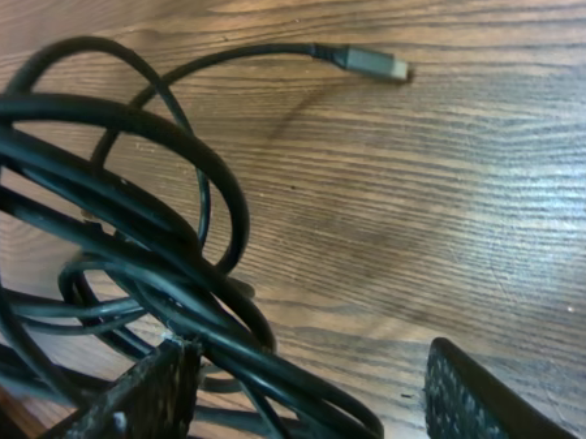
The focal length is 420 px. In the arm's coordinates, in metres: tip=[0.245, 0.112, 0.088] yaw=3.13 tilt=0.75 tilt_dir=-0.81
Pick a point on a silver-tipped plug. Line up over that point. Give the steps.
Silver-tipped plug: pixel (376, 65)
Going straight down, the gripper lands at: (447, 302)
Error right in the picture ≈ -0.031 m
Error up in the picture ≈ 0.109 m
Picture right, in the arm's axes = (cos(yaw), sin(yaw)) = (cos(3.13), sin(3.13)) = (-1.000, 0.012)
Picture up, in the arm's axes = (-sin(yaw), cos(yaw)) = (-0.012, -1.000)
Move = error right * picture right + error up * picture up = -0.031 * (-1.000, 0.012) + 0.109 * (-0.012, -1.000) = (0.030, -0.109) m
New position = tip + move = (0.245, 0.112) + (0.030, -0.109) = (0.275, 0.003) m
Length of the move = sqrt(0.030^2 + (-0.109)^2) = 0.113 m
Lined up before moving (within 0.02 m)? 0.113 >= 0.02, so no
